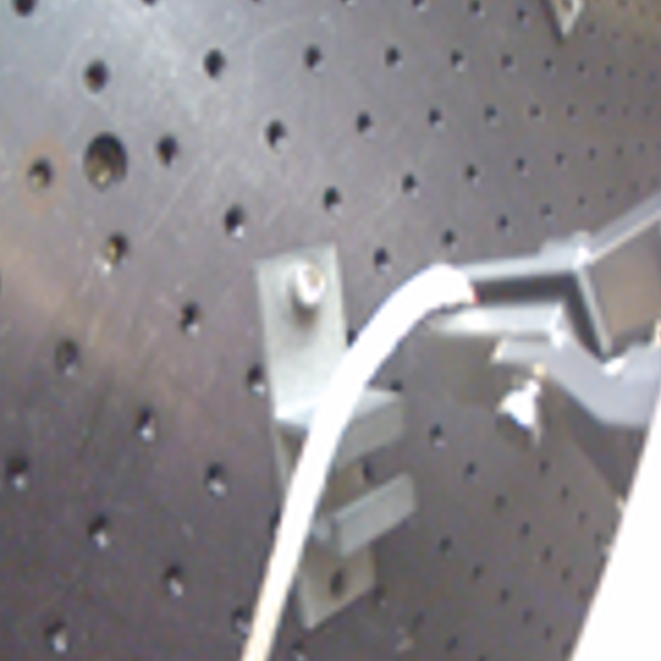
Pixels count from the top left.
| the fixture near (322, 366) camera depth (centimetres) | 17.9 |
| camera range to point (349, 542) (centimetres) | 15.3 |
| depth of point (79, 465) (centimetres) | 13.7 |
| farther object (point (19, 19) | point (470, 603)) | point (470, 603) |
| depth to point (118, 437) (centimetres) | 14.4 |
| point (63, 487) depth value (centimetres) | 13.4 |
